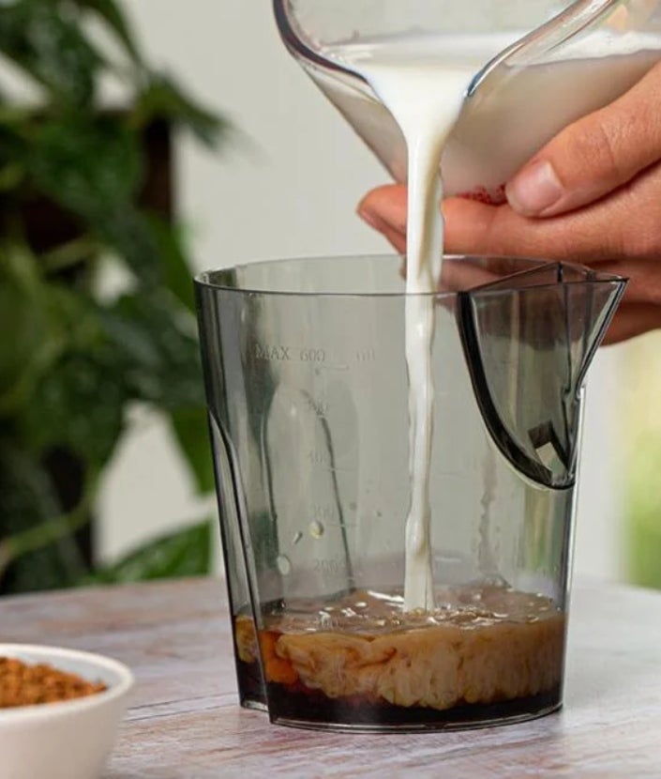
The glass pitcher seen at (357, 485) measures 12.4 cm across.
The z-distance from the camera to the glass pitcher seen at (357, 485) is 71.3 cm.
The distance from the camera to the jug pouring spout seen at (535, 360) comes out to 71.9 cm.
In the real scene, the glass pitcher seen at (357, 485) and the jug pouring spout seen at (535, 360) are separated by 5.8 cm, point to point.
